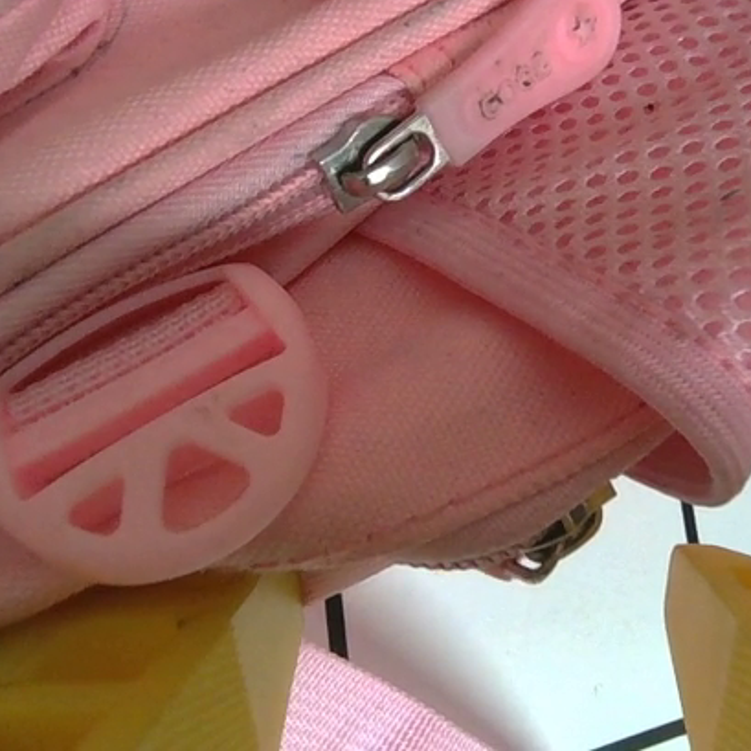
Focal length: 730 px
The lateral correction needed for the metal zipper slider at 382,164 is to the left.
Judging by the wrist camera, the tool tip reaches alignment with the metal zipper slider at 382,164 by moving up.
